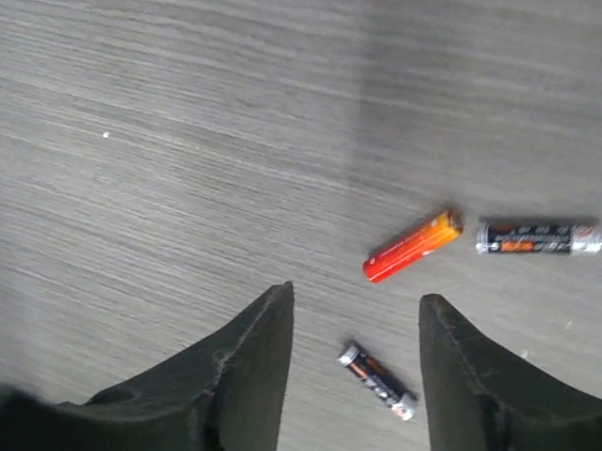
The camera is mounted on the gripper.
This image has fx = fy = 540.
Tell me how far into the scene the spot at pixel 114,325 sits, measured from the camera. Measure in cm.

30.8 cm

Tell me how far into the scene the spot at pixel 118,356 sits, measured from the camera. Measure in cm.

32.0 cm

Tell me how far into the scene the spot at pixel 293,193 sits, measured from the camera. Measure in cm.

22.2 cm

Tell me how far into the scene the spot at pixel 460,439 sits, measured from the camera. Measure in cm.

7.6 cm

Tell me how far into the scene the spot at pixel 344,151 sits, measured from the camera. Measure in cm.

20.4 cm

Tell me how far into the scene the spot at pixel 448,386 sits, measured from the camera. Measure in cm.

8.8 cm

